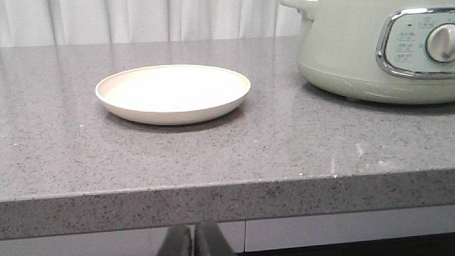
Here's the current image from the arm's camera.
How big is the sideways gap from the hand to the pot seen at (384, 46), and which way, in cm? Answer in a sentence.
With respect to the gripper tips, the lateral displacement of the pot seen at (384, 46) is 21.9 cm right.

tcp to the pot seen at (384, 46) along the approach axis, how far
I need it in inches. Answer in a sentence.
Along the tool axis, the pot seen at (384, 46) sits beyond the tool tip by 14.1 in.

